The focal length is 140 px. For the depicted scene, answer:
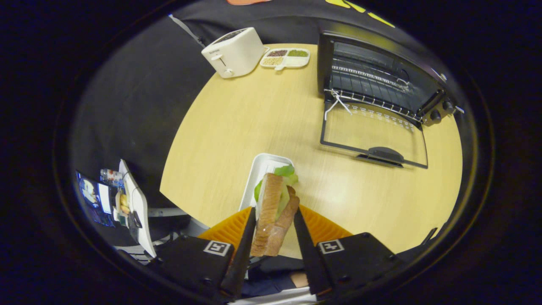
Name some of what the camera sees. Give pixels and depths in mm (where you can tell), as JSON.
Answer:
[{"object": "white toaster", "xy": [234, 51]}, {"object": "white tray", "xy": [262, 169], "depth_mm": 256}, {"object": "sandwich", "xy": [273, 211]}, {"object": "toaster oven", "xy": [376, 76]}, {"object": "divided dish", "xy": [285, 58], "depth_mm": 351}]

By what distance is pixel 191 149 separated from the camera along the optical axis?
0.32m

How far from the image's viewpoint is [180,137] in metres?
0.34

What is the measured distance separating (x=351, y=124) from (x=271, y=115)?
0.608 ft

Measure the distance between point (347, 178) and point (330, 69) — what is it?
246 mm

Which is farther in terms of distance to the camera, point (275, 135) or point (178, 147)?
point (178, 147)

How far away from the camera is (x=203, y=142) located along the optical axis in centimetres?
31.9

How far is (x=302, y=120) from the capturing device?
0.959 feet

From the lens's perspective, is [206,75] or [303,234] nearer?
[303,234]

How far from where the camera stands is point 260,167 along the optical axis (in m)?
0.25

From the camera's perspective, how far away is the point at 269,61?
0.35 m

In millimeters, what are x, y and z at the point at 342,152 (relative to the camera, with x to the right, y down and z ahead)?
(136, -12, 256)

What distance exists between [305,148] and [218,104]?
28.7cm

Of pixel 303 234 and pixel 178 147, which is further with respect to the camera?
pixel 178 147

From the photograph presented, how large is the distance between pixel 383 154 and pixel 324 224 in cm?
18.5

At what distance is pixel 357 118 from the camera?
0.27 m

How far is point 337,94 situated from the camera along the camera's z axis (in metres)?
0.23

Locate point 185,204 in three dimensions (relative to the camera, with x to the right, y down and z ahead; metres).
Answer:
(-0.224, 0.133, 0.278)
